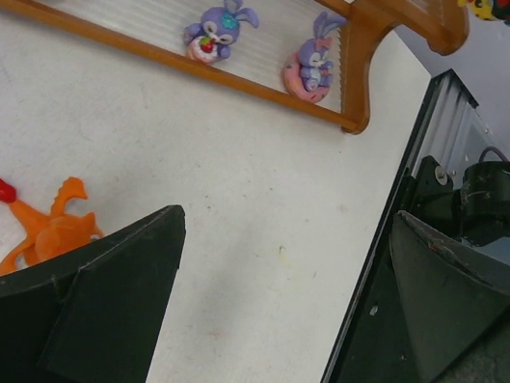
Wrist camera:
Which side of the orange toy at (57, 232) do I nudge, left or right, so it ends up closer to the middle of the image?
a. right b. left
b
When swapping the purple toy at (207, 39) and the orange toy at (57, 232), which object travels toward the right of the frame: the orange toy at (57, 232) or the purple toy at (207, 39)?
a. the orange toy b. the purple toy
a
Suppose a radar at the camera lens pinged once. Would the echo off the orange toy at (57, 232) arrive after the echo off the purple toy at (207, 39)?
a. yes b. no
b
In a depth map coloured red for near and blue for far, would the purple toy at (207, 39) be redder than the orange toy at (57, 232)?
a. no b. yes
a
